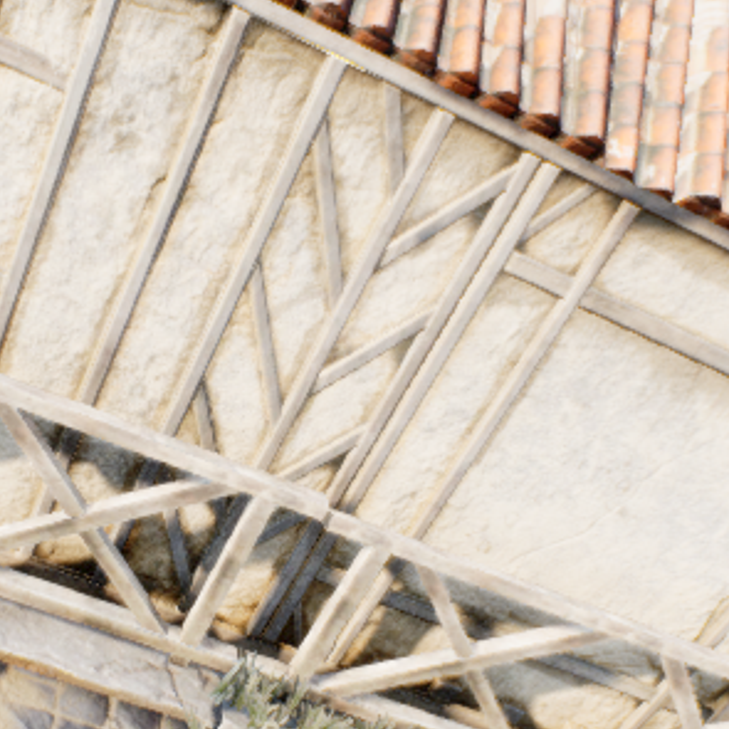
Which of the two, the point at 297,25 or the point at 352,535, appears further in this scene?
the point at 352,535

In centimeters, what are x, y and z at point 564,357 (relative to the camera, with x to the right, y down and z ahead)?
(87, -1, 387)

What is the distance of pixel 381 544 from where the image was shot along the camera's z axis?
12.1ft

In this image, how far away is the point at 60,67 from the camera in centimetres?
301

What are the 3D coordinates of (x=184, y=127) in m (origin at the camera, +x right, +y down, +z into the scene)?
(-0.74, -0.94, 3.20)

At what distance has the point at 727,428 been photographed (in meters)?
4.16

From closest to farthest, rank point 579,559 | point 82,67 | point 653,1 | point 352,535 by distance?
point 82,67, point 352,535, point 653,1, point 579,559

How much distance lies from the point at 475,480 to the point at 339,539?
73 cm

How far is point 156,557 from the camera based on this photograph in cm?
389

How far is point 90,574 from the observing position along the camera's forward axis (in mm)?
3867

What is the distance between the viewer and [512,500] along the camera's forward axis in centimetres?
412

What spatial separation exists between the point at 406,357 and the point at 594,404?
3.08ft

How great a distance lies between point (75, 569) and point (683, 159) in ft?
11.0

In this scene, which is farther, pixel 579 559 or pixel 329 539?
pixel 579 559

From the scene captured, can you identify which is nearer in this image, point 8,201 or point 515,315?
point 8,201

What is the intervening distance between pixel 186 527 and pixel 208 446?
0.49 m

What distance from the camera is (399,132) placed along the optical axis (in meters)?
3.34

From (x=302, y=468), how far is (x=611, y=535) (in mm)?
1645

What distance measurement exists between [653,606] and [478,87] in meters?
2.89

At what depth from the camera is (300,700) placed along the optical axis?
4018mm

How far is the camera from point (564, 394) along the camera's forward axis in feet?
12.9

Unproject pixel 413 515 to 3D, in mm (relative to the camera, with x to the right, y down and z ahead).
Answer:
(227, 773, 4057)

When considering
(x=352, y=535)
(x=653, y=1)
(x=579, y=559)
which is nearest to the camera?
(x=352, y=535)
